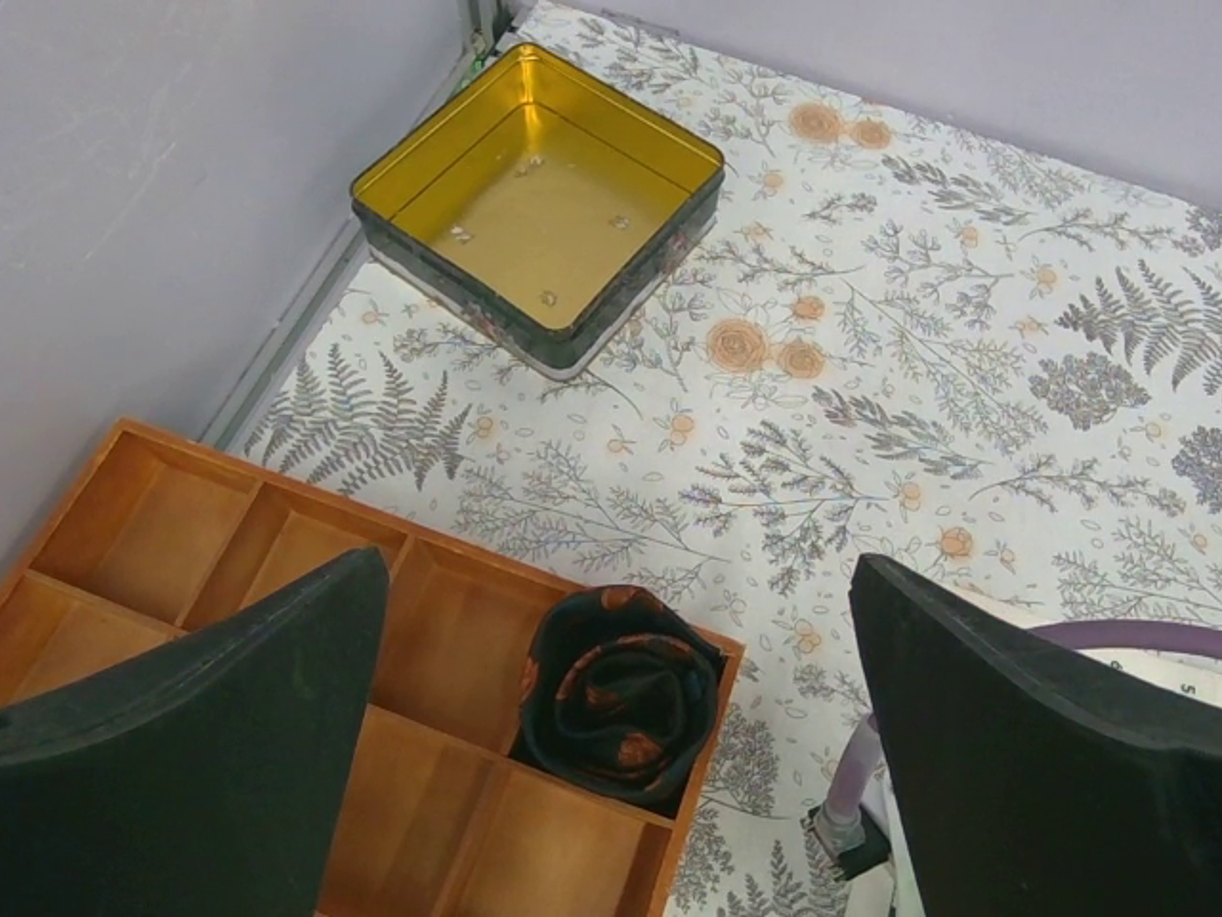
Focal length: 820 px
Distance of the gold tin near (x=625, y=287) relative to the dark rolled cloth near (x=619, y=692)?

approximately 23.6 cm

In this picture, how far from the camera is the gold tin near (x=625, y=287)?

approximately 48.5 cm

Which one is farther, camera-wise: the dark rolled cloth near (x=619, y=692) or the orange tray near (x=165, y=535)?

the orange tray

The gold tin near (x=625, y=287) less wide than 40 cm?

yes

